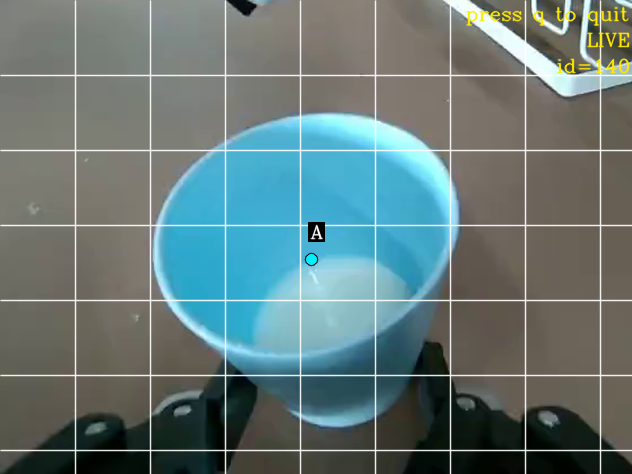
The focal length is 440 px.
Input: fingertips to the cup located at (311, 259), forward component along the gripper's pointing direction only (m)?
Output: 0.015 m
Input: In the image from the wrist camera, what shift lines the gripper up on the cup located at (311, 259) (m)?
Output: left by 0.011 m, up by 0.032 m
